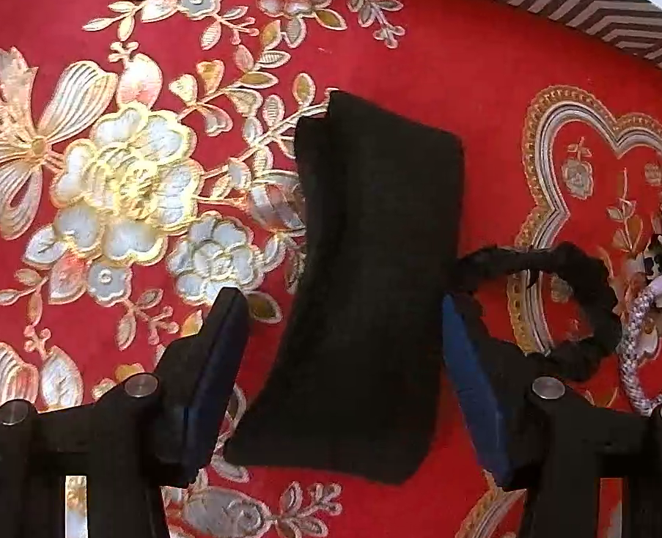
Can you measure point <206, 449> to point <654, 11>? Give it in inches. 8.4
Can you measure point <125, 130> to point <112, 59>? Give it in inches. 1.1
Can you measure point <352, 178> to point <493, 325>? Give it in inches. 2.8
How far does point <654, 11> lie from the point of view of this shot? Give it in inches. 5.0
